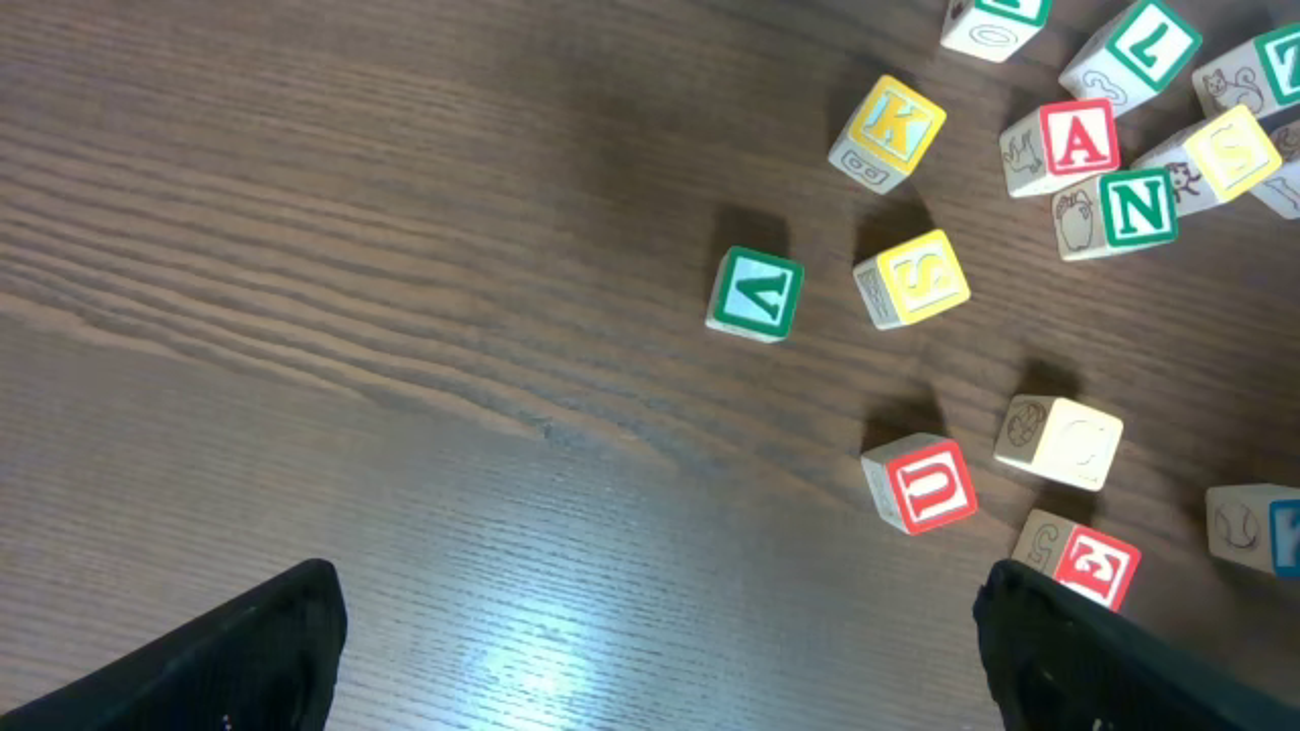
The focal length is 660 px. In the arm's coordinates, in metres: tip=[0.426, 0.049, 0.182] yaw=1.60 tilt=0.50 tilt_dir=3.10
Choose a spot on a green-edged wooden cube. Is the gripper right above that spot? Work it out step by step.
Green-edged wooden cube: at (760, 277)
Going straight down, the gripper lands at: (636, 466)
Offset right in the picture ≈ 0.047 m
Offset up in the picture ≈ 0.077 m
Picture right, in the arm's axes = (cos(yaw), sin(yaw)) = (cos(1.60), sin(1.60)) = (-0.029, 1.000)
Picture up, in the arm's axes = (-sin(yaw), cos(yaw)) = (-1.000, -0.029)
Move = offset right × picture right + offset up × picture up = 0.047 × (-0.029, 1.000) + 0.077 × (-1.000, -0.029) = (-0.078, 0.045) m
Goal = tip + move = (0.426, 0.049) + (-0.078, 0.045) = (0.348, 0.094) m
Length of the move = √((-0.078)² + 0.045²) = 0.090 m
Lined up (within 0.02 m)? 0.090 ≥ 0.02, so no
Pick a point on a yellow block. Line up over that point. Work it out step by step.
Yellow block: at (896, 124)
Going straight down, the gripper lands at: (636, 466)
Offset right in the picture ≈ 0.101 m
Offset up in the picture ≈ 0.138 m
Picture right, in the arm's axes = (cos(yaw), sin(yaw)) = (cos(1.60), sin(1.60)) = (-0.029, 1.000)
Picture up, in the arm's axes = (-sin(yaw), cos(yaw)) = (-1.000, -0.029)
Move = offset right × picture right + offset up × picture up = 0.101 × (-0.029, 1.000) + 0.138 × (-1.000, -0.029) = (-0.141, 0.097) m
Goal = tip + move = (0.426, 0.049) + (-0.141, 0.097) = (0.285, 0.146) m
Length of the move = √((-0.141)² + 0.097²) = 0.171 m
Lined up to begin with (within 0.02 m)? 0.171 ≥ 0.02, so no
